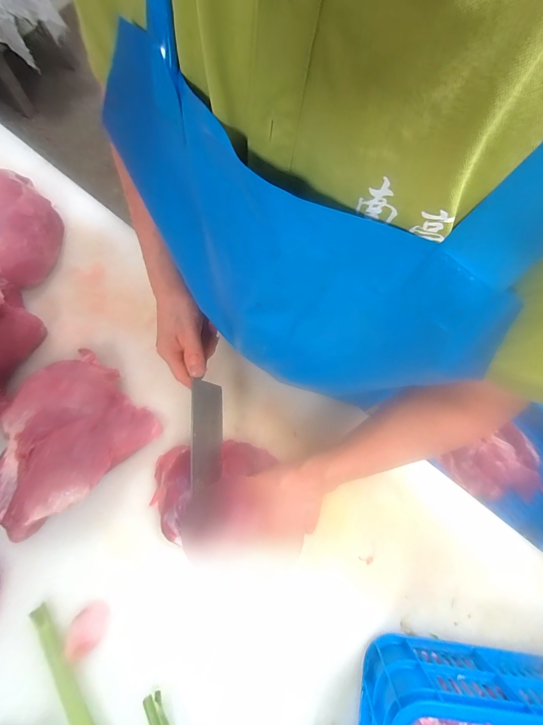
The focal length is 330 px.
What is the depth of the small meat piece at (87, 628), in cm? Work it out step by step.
Opposite edges: (65, 651), (109, 607)
Physical size ≈ 8.8 cm
Size in pixels = √((109 − 65)² + (651 − 607)²) = 62 px
Depth = focal length × physical size ÷ size in pixels = 330 × 8.8 ÷ 62 = 46.8 cm
